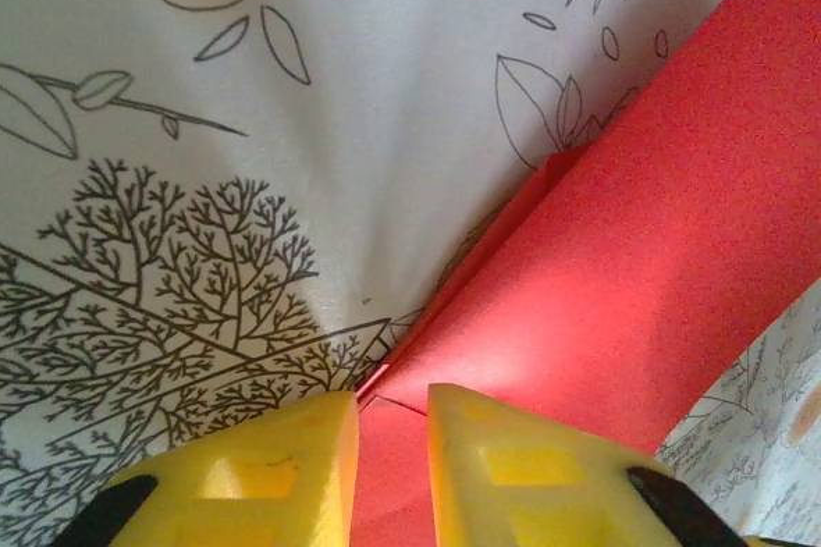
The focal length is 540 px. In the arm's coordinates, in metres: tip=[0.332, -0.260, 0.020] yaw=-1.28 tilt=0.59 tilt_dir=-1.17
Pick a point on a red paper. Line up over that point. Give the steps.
Red paper: at (676, 240)
Going straight down, the gripper lands at: (386, 407)
Offset right in the image ≈ 0.064 m
Offset up in the image ≈ 0.018 m
Image right, in the arm's axes = (cos(yaw), sin(yaw)) = (cos(-1.28), sin(-1.28)) = (0.287, -0.958)
Image up, in the arm's axes = (-sin(yaw), cos(yaw)) = (0.958, 0.287)
Move = offset right × image right + offset up × image up = 0.064 × (0.287, -0.958) + 0.018 × (0.958, 0.287) = (0.036, -0.056) m
Goal = tip + move = (0.332, -0.260) + (0.036, -0.056) = (0.368, -0.316) m
Distance to move = √(0.036² + (-0.056)²) = 0.067 m
Lined up already (within 0.02 m)? 0.067 ≥ 0.02, so no
